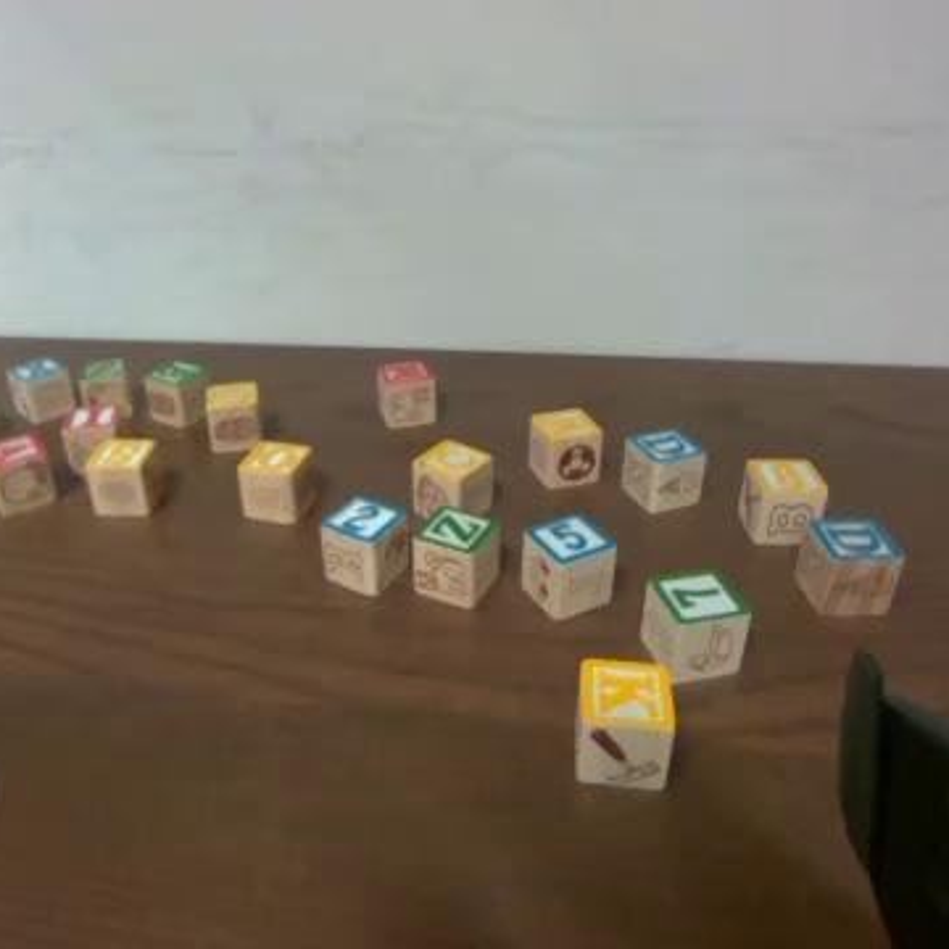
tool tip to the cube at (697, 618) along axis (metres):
0.20
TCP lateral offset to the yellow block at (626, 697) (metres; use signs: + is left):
-0.08
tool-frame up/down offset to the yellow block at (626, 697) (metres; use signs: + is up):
-0.12
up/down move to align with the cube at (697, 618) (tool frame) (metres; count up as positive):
-0.11
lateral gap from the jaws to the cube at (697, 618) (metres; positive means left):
-0.11
